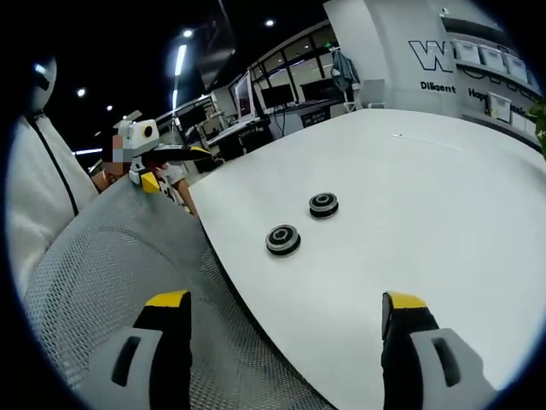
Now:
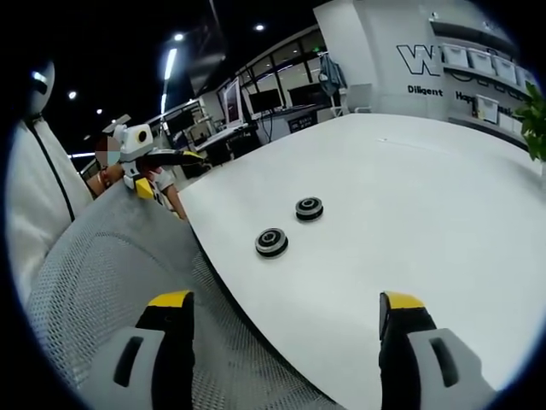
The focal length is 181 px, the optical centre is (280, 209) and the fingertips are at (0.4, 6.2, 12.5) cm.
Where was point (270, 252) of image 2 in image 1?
[282, 250]
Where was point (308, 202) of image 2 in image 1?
[322, 197]
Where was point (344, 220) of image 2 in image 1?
[358, 217]
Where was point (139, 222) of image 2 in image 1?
[146, 217]
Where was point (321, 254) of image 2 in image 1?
[334, 253]
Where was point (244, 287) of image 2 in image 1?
[252, 285]
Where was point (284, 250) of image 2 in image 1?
[296, 248]
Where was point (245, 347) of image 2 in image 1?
[251, 347]
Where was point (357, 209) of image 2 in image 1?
[372, 206]
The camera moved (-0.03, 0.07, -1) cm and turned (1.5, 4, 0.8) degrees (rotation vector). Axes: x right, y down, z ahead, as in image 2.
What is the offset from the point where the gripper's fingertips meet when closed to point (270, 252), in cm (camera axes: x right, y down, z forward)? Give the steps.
Same point in image 1: (282, 250)
Lens distortion: small
Without the rotation = (282, 250) rotated by (-1.5, -4, -0.8) degrees = (270, 255)
Parallax in y = 255 − 252 = 3 px, too small to triangulate
Depth by eye ≈ 22.5 cm
Right of the camera = (x − centre x) × depth / focal length = (270 − 280) × 22.5 / 181 = -1.2 cm
Down from the camera = (y − centre y) × depth / focal length = (252 − 209) × 22.5 / 181 = 5.3 cm
Offset = (right, down, depth) − fingertips = (-1.2, 5.3, 22.5) − (0.4, 6.2, 12.5) = (-1.6, -0.9, 10.0) cm
Would closing now pinch that exact spot? no
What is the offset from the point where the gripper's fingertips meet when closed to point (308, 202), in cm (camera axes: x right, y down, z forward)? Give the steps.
Same point in image 1: (322, 197)
Lens distortion: small
Without the rotation = (322, 197) rotated by (-1.5, -4, -0.8) degrees = (309, 201)
Parallax in x = 309 − 308 = 1 px, too small to triangulate
Depth by eye ≈ 28.1 cm
Right of the camera = (x − centre x) × depth / focal length = (308 − 280) × 28.1 / 181 = 4.3 cm
Down from the camera = (y − centre y) × depth / focal length = (202 − 209) × 28.1 / 181 = -1.1 cm
Offset = (right, down, depth) − fingertips = (4.3, -1.1, 28.1) − (0.4, 6.2, 12.5) = (3.9, -7.3, 15.6) cm
Would closing now pinch that exact spot? no
